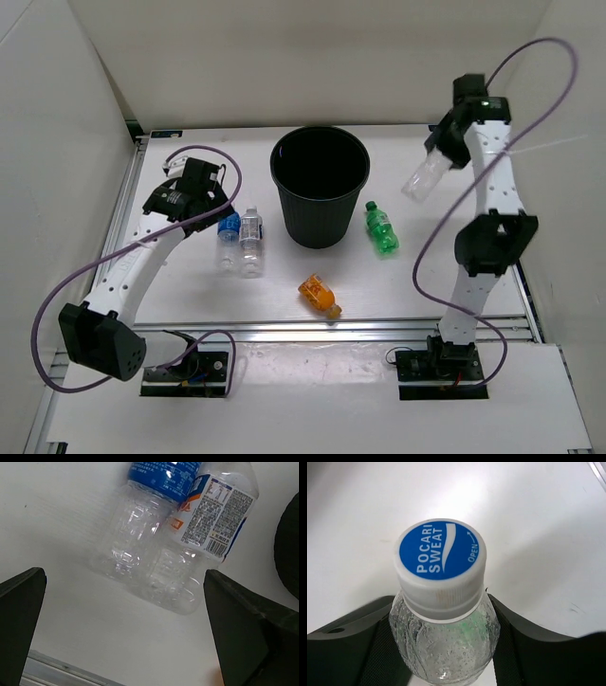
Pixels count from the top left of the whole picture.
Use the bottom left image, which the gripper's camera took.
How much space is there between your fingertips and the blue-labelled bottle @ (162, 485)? ~13.4 cm.
